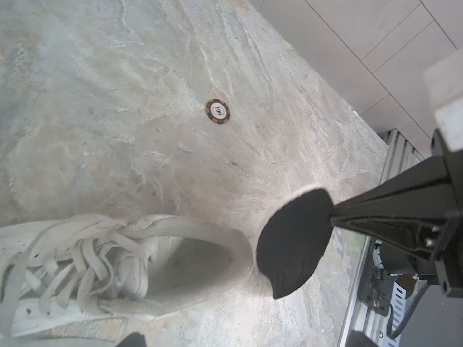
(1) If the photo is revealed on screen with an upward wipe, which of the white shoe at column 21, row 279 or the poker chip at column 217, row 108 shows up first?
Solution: the white shoe
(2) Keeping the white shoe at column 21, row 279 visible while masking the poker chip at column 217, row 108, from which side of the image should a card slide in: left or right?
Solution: right
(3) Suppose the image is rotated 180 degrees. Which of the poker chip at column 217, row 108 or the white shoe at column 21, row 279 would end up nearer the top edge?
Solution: the white shoe
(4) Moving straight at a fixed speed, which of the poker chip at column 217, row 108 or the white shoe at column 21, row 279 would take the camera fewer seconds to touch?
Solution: the white shoe
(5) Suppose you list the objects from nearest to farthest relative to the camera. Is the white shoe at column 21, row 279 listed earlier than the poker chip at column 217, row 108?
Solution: yes
